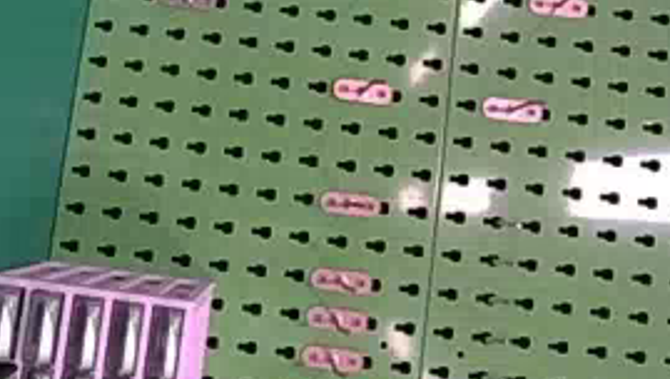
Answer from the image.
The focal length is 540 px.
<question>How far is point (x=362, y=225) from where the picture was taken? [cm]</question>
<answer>It's about 71.6 centimeters away.</answer>
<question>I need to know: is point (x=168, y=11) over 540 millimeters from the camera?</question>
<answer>yep</answer>
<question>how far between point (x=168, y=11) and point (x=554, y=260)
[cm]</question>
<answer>Around 61.0 centimeters, point to point.</answer>
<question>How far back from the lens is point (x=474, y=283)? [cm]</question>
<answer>I'd say 72.8 centimeters.</answer>
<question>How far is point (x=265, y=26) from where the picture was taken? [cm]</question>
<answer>Close to 71.1 centimeters.</answer>
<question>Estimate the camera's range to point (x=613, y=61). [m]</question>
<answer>Depth: 0.751 meters.</answer>
